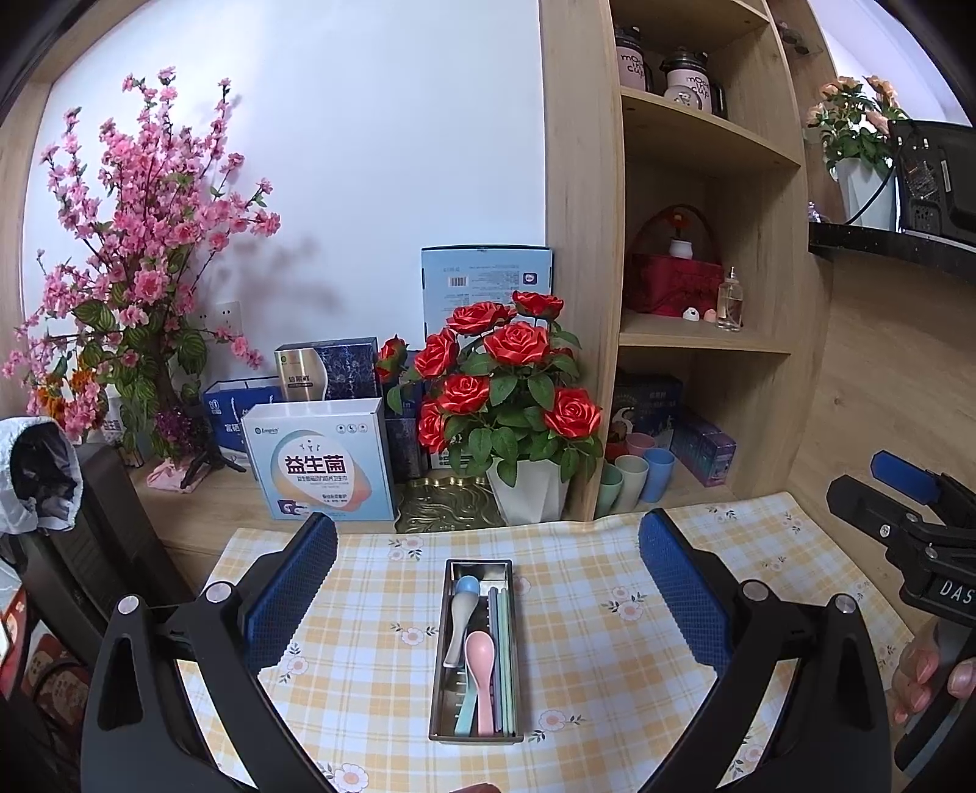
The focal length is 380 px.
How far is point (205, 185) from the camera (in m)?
0.632
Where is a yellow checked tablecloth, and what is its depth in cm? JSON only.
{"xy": [610, 641], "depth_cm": 41.7}
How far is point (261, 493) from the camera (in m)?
0.763
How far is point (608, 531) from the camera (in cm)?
62.3
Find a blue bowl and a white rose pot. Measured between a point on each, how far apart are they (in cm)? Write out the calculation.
Blue bowl: pixel (466, 585), depth ≈ 50.3 cm
White rose pot: pixel (529, 498), depth ≈ 61.9 cm
Offset across the image ≈ 14.6 cm
Depth offset = 61.9 − 50.3 = 11.6 cm
Straight-line distance = √(offset across the image² + depth offset²) = √(14.6² + 11.6²) = 18.6 cm
